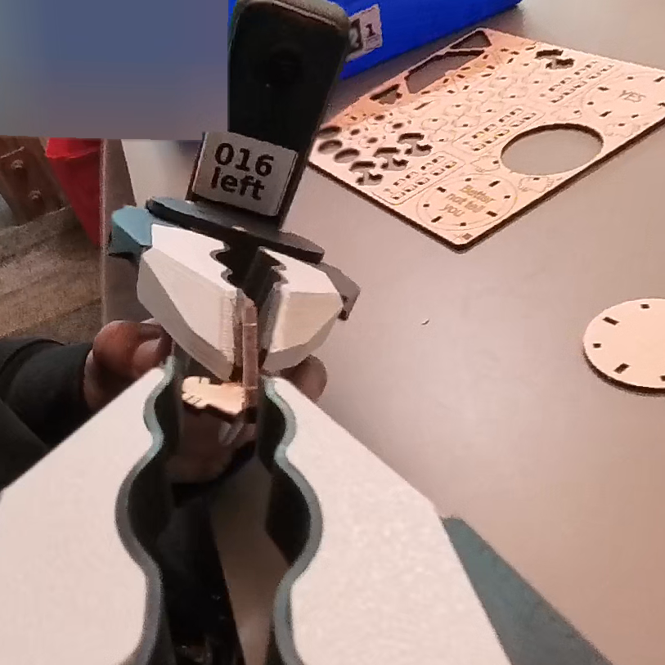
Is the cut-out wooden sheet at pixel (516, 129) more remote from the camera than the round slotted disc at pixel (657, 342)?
Yes.
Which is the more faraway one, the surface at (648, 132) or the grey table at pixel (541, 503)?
surface at (648, 132)
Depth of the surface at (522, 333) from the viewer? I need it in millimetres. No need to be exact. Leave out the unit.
333
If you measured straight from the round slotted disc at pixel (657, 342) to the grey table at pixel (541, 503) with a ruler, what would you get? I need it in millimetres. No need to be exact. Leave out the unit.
95
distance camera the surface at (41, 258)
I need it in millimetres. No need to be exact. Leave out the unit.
1847
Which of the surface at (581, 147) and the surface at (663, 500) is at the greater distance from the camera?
surface at (581, 147)
